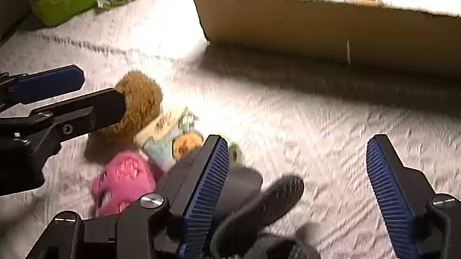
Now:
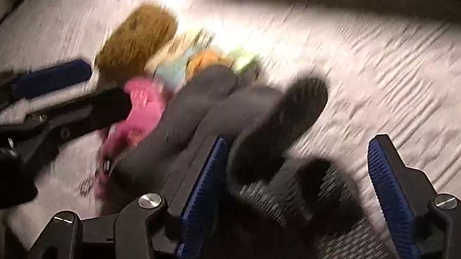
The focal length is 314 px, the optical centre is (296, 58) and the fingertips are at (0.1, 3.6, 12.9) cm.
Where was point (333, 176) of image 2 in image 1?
[298, 252]
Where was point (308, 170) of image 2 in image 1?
[276, 250]
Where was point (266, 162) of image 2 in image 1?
[242, 239]
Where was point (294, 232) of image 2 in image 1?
out of view
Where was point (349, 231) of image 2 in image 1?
out of view
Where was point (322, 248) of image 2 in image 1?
out of view
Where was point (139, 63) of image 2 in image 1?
[128, 134]
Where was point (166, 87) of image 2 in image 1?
[154, 161]
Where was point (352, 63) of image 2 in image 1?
[319, 147]
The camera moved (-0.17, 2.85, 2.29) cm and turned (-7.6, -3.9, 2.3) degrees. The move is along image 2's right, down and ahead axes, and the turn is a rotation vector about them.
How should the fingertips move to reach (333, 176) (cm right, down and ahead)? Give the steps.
Match in image 1: (298, 252)
Lens distortion: too large to triangulate
Depth by eye ≈ 11.6 cm
Right of the camera ≈ 1.4 cm
Down from the camera ≈ 4.6 cm
From the fingertips = (right, down, depth) - fingertips = (1.4, 4.6, 11.6) - (0.1, 3.6, 12.9) = (1.3, 1.0, -1.3) cm
Would closing now pinch that exact spot? yes
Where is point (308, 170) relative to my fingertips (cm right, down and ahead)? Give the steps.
Match in image 1: (276, 250)
Lens distortion: too large to triangulate
Depth by eye ≈ 11.5 cm
Right of the camera ≈ 0.4 cm
Down from the camera ≈ 4.3 cm
From the fingertips = (right, down, depth) - fingertips = (0.4, 4.3, 11.5) - (0.1, 3.6, 12.9) = (0.3, 0.7, -1.4) cm
Would closing now pinch that exact spot? yes
